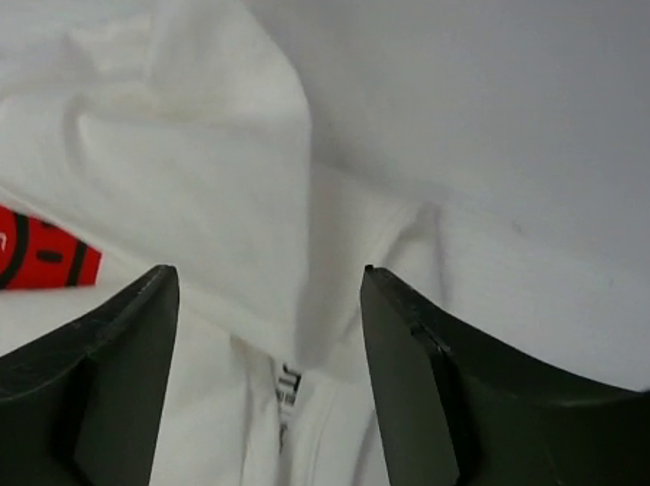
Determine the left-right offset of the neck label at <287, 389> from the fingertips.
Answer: 0.010 m to the right
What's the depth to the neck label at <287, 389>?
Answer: about 0.277 m
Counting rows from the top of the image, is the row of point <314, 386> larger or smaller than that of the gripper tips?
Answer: larger
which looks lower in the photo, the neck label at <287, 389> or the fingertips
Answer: the neck label at <287, 389>
